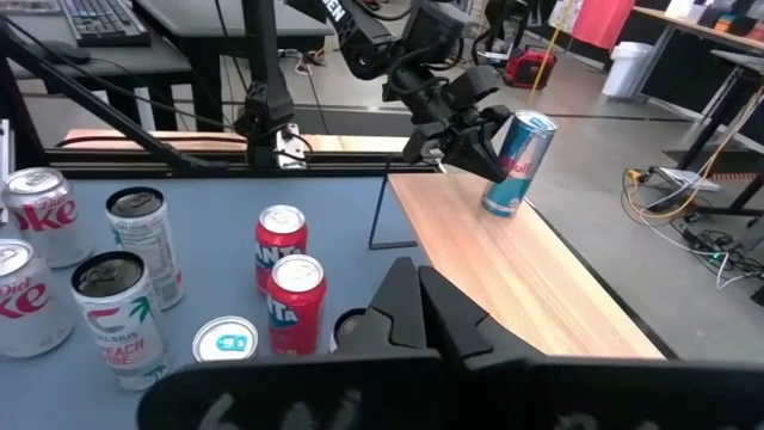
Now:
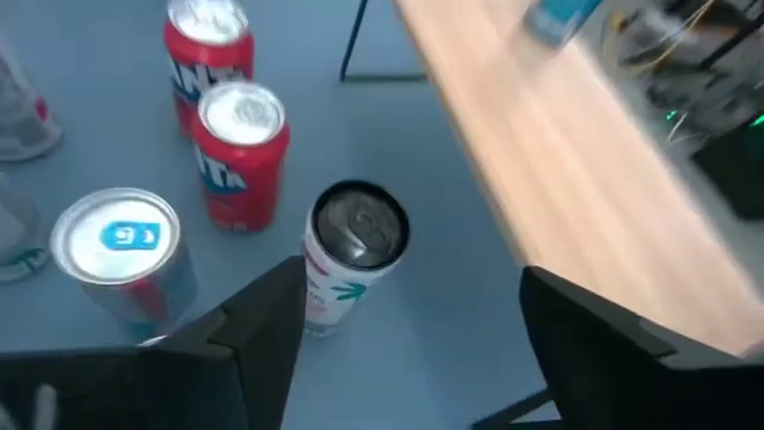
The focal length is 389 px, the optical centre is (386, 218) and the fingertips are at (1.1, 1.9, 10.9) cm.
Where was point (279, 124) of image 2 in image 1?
[320, 278]
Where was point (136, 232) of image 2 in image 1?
[234, 341]
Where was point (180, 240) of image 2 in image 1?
[257, 347]
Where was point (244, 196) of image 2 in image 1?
[295, 327]
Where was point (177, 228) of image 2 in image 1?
[256, 339]
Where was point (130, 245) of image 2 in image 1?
[230, 348]
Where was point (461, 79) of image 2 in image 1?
[439, 244]
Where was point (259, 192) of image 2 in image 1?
[306, 324]
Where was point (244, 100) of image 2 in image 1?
[298, 265]
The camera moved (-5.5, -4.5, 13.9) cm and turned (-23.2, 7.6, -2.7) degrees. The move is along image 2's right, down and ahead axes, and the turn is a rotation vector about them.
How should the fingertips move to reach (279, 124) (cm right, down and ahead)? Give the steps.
Same point in image 1: (320, 278)
Lens distortion: small
Corrected for the turn = (320, 278) rotated by (23.2, -7.6, 2.7) degrees = (263, 112)
Parallax in x = 263 − 279 = -16 px
Pixels from centre = 263 − 386 = -123 px
Depth = (focal length × move right − pixels from centre × move ahead) / parallax = (389 × (-5.5) − (-123) × 13.9) / (-16) = (-2139.5 − (-1709.7)) / (-16) = -429.8 / (-16) = 26.9 cm
Right of the camera = (x − centre x) × depth / focal length = (279 − 386) × 26.9 / 389 = -7.4 cm
Down from the camera = (y − centre y) × depth / focal length = (124 − 218) × 26.9 / 389 = -6.5 cm
Offset = (right, down, depth) − fingertips = (-7.4, -6.5, 26.9) − (1.1, 1.9, 10.9) = (-8.5, -8.4, 16.0) cm
Between the fingers? no
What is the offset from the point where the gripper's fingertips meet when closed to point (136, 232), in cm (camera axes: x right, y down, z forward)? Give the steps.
Same point in image 1: (234, 341)
Lens distortion: small
Corrected for the turn = (234, 341) rotated by (23.2, -7.6, 2.7) degrees = (176, 173)
Parallax in y = 173 − 232 = -59 px
Pixels from centre = 173 − 218 = -45 px
Depth = (focal length × move down − pixels from centre × move ahead) / parallax = (389 × (-4.5) − (-45) × 13.9) / (-59) = (-1750.5 − (-625.5)) / (-59) = -1125 / (-59) = 19.1 cm
Right of the camera ≈ -12.5 cm
Down from the camera ≈ 0.7 cm
Offset = (right, down, depth) − fingertips = (-12.5, 0.7, 19.1) − (1.1, 1.9, 10.9) = (-13.6, -1.2, 8.2) cm
Between the fingers? no
